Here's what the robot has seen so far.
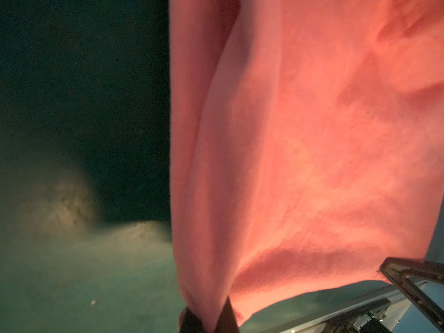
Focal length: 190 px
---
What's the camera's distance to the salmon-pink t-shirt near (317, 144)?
116 millimetres

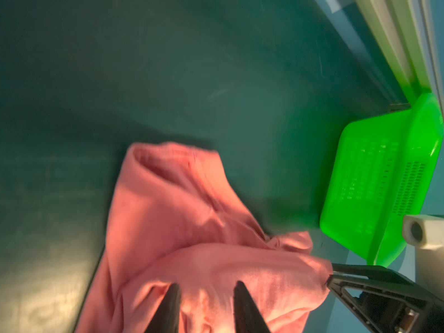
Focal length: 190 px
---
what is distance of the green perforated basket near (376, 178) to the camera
279 millimetres

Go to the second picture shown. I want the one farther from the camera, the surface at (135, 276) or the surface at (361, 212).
the surface at (361, 212)

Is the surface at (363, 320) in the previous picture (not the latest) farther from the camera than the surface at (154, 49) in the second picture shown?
yes

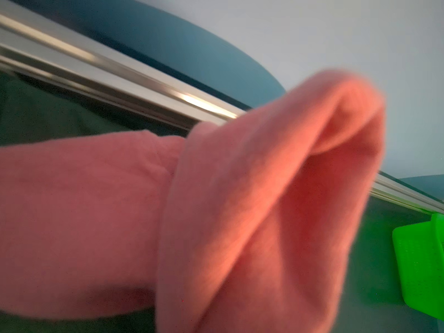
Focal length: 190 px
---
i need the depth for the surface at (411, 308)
537 millimetres

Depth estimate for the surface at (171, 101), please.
163 millimetres

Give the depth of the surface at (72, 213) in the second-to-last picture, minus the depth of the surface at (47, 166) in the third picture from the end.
36 millimetres

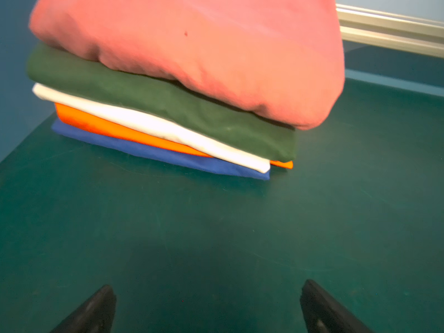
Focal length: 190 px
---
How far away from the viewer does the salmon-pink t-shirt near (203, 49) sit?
130 millimetres

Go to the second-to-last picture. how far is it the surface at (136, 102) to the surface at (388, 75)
237 millimetres

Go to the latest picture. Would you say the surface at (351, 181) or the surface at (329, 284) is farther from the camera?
the surface at (351, 181)

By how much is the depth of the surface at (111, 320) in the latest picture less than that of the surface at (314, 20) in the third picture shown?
62 millimetres

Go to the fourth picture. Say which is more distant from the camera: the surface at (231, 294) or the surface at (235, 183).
the surface at (235, 183)

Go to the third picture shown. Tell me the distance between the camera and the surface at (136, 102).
150 millimetres

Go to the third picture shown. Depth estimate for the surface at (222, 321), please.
66 millimetres

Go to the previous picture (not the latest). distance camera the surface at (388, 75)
196 millimetres

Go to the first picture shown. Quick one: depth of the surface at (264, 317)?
218 millimetres

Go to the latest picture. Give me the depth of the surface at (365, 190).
210 millimetres

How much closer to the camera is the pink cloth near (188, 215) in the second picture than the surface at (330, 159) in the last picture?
70 millimetres

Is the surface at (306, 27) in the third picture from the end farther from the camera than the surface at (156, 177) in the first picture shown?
yes

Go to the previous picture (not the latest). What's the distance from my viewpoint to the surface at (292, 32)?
154 millimetres

